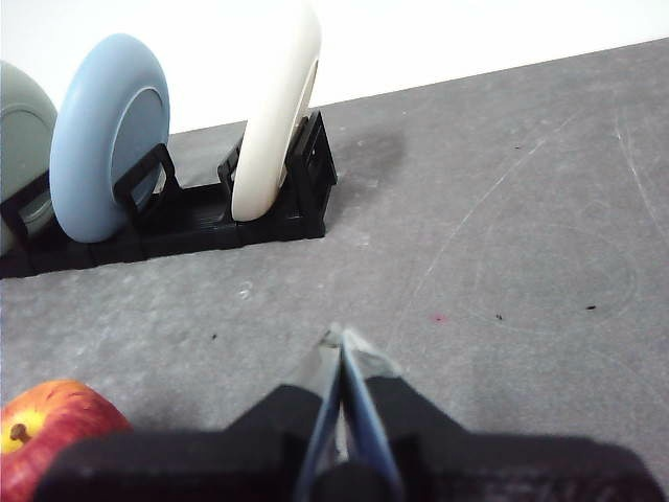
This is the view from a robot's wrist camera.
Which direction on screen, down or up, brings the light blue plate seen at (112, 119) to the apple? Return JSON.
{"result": "down"}
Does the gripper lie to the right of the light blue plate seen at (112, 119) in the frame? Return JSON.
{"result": true}
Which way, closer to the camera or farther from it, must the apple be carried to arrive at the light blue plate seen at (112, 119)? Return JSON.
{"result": "farther"}
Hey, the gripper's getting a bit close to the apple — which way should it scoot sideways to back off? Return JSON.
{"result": "right"}
